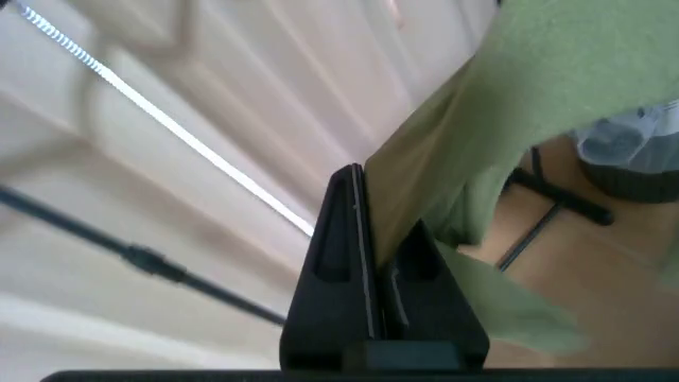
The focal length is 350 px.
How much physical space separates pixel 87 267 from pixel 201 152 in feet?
0.962

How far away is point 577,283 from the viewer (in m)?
0.925

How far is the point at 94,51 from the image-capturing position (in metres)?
0.495

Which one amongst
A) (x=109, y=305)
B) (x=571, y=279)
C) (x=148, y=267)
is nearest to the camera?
(x=148, y=267)

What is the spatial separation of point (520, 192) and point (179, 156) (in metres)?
1.018

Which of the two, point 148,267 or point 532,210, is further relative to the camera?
point 532,210

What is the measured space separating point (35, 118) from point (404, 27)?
695mm

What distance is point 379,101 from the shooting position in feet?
2.696

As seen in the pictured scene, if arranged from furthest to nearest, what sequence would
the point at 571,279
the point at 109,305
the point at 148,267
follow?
the point at 571,279 → the point at 109,305 → the point at 148,267

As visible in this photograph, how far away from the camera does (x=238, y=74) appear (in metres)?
0.623

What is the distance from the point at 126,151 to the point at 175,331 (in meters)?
0.463

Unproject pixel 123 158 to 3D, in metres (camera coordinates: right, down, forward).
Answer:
(-0.361, -0.058, 0.584)

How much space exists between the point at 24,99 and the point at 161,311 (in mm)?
486

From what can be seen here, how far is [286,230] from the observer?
0.857 m

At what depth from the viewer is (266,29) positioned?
61.5 cm

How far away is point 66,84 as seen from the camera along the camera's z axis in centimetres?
50.3

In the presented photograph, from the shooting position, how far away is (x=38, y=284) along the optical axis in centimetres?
60.1

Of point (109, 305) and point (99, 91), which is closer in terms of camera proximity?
point (99, 91)

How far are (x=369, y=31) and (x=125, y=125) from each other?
50.1 cm

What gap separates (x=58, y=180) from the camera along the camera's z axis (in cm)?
53.7

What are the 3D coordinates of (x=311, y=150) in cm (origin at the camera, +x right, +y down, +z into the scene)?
(-5.6, -9.6, 78.1)

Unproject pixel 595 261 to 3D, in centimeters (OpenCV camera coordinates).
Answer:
(70.7, 18.8, 93.0)
